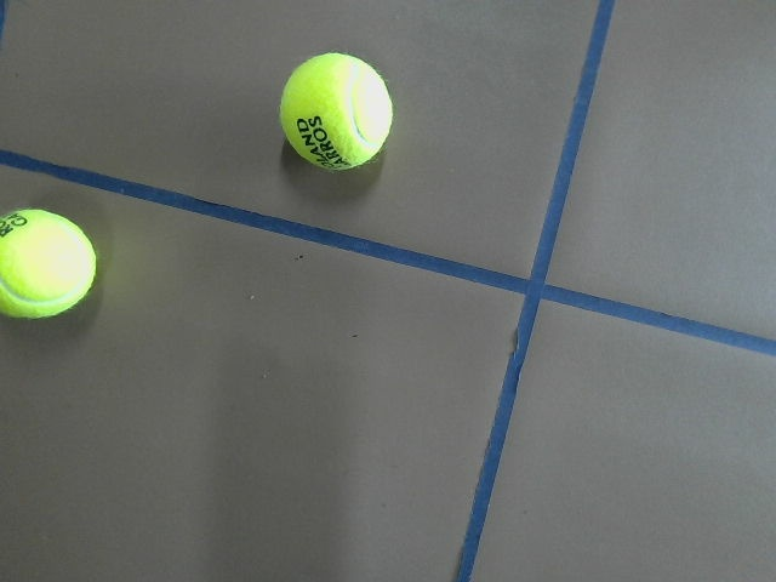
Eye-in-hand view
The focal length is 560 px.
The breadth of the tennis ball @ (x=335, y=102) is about 6.6 centimeters.
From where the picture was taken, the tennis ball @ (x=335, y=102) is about 31.5 centimeters away.
